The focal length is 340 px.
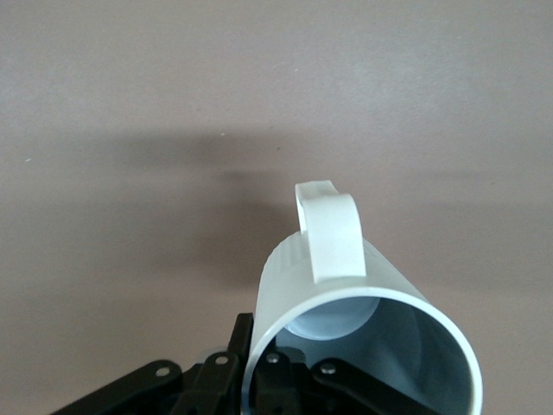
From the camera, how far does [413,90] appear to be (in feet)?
0.877

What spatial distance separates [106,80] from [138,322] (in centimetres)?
23.3

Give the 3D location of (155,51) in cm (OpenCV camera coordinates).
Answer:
(-10.1, -12.8, 27.0)

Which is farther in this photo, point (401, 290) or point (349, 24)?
point (349, 24)

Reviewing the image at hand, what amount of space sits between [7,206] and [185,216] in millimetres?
172

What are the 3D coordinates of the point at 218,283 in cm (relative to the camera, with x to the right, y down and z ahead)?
(-5.8, 7.2, 32.3)

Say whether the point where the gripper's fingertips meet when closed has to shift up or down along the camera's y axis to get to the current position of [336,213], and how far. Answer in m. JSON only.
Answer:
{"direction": "up", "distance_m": 0.058}

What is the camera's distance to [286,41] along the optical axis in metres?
0.263

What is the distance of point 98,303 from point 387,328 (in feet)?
0.953

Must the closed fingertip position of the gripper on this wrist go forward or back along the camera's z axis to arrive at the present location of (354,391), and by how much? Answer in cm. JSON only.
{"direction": "back", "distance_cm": 6.7}

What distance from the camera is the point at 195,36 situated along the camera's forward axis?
266 millimetres

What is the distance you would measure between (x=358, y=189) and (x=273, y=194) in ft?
0.243

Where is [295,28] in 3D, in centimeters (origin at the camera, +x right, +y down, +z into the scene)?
(1.3, -14.1, 26.0)

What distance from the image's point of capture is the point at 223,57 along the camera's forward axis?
269 mm

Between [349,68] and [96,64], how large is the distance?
0.684ft

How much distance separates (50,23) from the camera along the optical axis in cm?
26.9

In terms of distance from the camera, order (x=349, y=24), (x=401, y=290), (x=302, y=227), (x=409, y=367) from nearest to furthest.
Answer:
(x=401, y=290)
(x=409, y=367)
(x=302, y=227)
(x=349, y=24)

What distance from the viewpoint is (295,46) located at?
26.3cm

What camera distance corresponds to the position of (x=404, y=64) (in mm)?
263

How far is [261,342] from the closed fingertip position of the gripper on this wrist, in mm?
50

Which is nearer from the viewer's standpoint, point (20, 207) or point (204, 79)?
point (204, 79)

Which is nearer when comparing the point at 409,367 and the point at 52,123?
the point at 409,367

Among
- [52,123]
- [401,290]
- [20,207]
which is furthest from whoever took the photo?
[20,207]

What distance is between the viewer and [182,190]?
0.985ft

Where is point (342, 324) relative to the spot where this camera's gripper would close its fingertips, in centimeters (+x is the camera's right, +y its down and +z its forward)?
(4.9, 0.9, 3.4)

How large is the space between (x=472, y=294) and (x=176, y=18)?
35.3cm

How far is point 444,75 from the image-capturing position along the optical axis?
263mm
